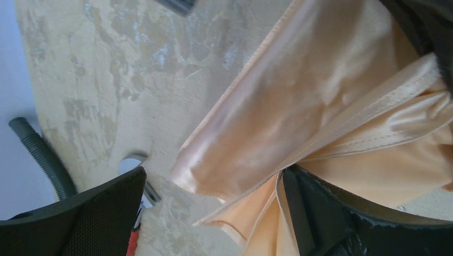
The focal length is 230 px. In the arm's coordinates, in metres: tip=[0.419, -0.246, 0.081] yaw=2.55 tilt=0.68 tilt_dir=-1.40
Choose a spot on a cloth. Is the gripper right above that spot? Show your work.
Cloth: pixel (334, 105)
Where the gripper would land: (247, 144)
Offset right in the picture ≈ 0.058 m
Offset up in the picture ≈ 0.037 m
Picture right, in the arm's axes = (cos(yaw), sin(yaw)) = (cos(2.55), sin(2.55)) = (-0.830, 0.558)
Picture up, in the arm's axes = (-sin(yaw), cos(yaw)) = (-0.558, -0.830)
Move = offset right · picture right + offset up · picture up = 0.058 · (-0.830, 0.558) + 0.037 · (-0.558, -0.830) = (-0.069, 0.002) m
Goal = tip + move = (0.419, -0.246) + (-0.069, 0.002) = (0.350, -0.244) m
Distance to move = √((-0.069)² + 0.002²) = 0.069 m
Lined up (within 0.02 m)? 0.069 ≥ 0.02, so no
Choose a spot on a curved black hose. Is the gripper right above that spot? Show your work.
Curved black hose: pixel (44, 156)
Where the gripper would land: (247, 144)
Offset right in the picture ≈ -0.342 m
Offset up in the picture ≈ -0.090 m
Picture right, in the arm's axes = (cos(yaw), sin(yaw)) = (cos(2.55), sin(2.55)) = (-0.830, 0.558)
Picture up, in the arm's axes = (-sin(yaw), cos(yaw)) = (-0.558, -0.830)
Move = offset right · picture right + offset up · picture up = -0.342 · (-0.830, 0.558) + (-0.090) · (-0.558, -0.830) = (0.334, -0.116) m
Goal = tip + move = (0.419, -0.246) + (0.334, -0.116) = (0.753, -0.362) m
Distance to move = √(0.334² + (-0.116)²) = 0.354 m
Lined up (within 0.02 m)? 0.354 ≥ 0.02, so no
